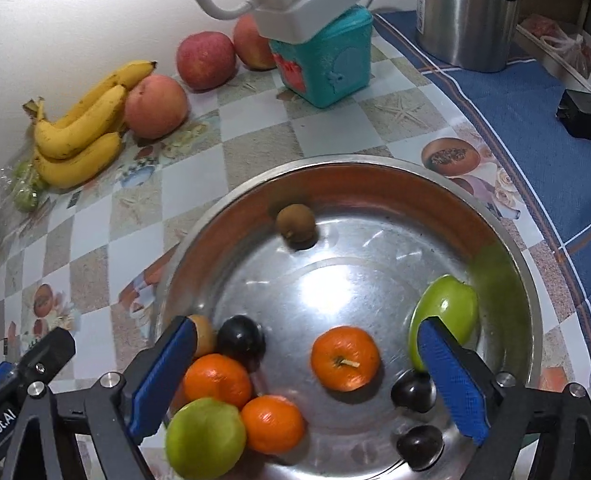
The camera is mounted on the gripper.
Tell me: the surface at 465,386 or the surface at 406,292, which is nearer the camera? the surface at 465,386
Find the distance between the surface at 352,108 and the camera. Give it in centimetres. 24.8 cm
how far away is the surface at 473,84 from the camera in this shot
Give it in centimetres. 23.7 cm
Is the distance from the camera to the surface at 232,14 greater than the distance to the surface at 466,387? yes
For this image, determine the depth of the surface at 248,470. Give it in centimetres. 13.6 cm
